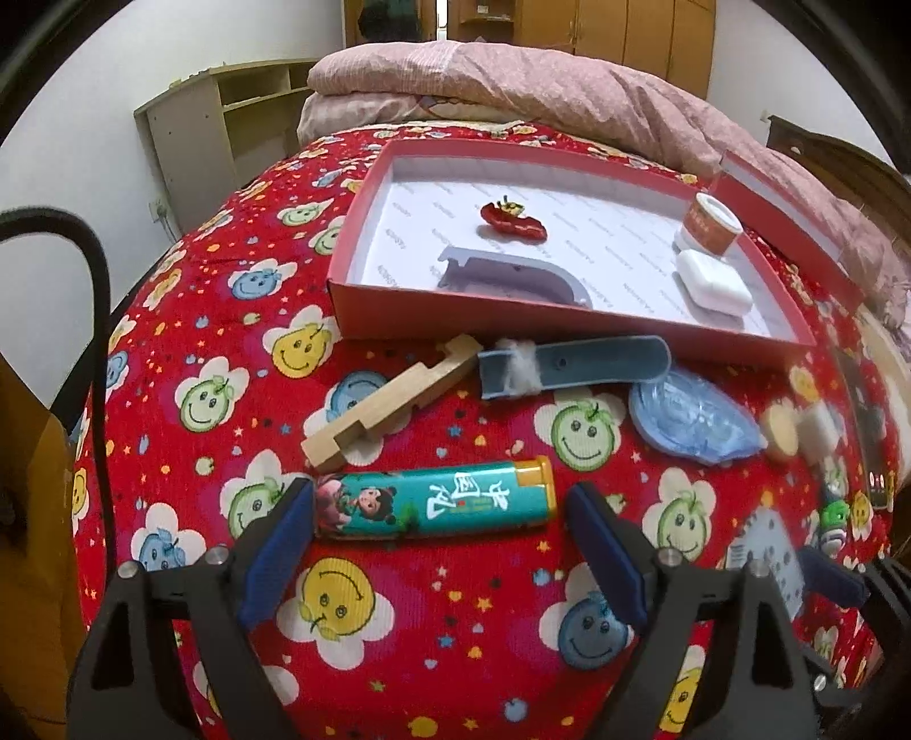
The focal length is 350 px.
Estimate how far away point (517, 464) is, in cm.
11.1
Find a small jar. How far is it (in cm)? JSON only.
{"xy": [709, 225], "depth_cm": 15.8}
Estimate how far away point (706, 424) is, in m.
0.115
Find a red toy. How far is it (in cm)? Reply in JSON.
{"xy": [512, 218], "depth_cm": 18.0}
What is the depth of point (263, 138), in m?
1.294
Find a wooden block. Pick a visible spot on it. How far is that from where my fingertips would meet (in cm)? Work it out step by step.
Where the fingertips would meet: pixel (440, 480), depth ≈ 13.1 cm
Wooden block: pixel (392, 398), depth ≈ 12.2 cm
Forward = object depth − fingertip depth = 12.2 − 13.1 = -0.9 cm
Right of the fingertips ≈ -1.7 cm
Down from the fingertips ≈ -3.1 cm
Straight-line distance = √(forward² + right² + down²) = √((-0.9)² + (-1.7)² + (-3.1)²) = 3.6 cm
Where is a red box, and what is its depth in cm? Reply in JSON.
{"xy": [353, 284], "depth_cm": 11.8}
